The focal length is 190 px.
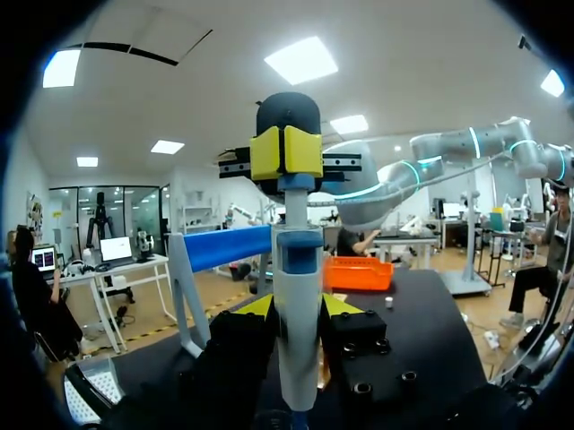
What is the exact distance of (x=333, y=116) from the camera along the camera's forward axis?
8.902 feet

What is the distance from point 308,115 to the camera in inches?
6.77

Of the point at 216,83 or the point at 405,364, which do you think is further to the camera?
the point at 216,83

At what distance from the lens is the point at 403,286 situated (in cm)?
61.6

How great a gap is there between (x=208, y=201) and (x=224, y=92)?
11.568 feet

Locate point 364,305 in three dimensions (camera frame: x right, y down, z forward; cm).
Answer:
(21.2, 25.2, 53.0)

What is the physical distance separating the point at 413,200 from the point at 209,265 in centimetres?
558.3

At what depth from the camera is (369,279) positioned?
2.059 ft

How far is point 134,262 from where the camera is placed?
48.94 inches

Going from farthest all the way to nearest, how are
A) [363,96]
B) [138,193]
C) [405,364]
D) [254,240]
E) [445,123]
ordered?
1. [138,193]
2. [445,123]
3. [363,96]
4. [254,240]
5. [405,364]

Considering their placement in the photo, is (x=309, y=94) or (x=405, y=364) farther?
(x=309, y=94)

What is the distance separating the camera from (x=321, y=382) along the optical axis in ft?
0.76

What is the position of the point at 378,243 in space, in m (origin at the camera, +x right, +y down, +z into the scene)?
(0.825, 0.192, 1.798)

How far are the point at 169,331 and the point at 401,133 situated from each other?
193.16 inches

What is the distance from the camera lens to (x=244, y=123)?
2.71 m

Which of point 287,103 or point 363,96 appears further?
point 363,96

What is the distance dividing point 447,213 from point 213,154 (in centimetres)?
619.5

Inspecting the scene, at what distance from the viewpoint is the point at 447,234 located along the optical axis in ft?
13.27

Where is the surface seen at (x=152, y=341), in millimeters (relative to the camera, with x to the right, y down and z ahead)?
(-1349, 1107, 1143)

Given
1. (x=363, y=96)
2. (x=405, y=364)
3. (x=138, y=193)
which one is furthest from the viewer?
(x=138, y=193)

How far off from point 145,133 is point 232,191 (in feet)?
11.48

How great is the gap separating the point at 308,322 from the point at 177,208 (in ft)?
16.50

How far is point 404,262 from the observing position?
242.5 centimetres
